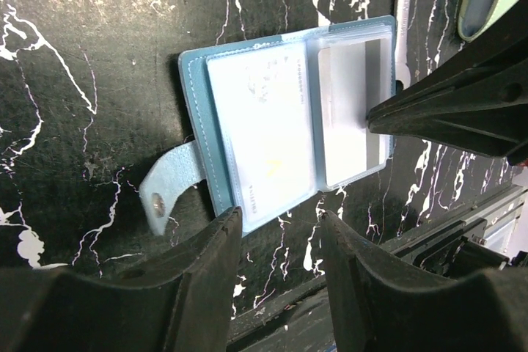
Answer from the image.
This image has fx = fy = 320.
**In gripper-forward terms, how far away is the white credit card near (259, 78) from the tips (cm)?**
5.8 cm along the approach axis.

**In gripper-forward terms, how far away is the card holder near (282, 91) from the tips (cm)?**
6.3 cm along the approach axis.

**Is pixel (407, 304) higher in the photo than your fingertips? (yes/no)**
No.

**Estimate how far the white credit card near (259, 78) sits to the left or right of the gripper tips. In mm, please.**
About 10 mm left.

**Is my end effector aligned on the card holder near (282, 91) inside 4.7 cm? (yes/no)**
yes

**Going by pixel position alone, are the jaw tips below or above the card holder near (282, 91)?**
The jaw tips appear below the card holder near (282, 91) in the image.

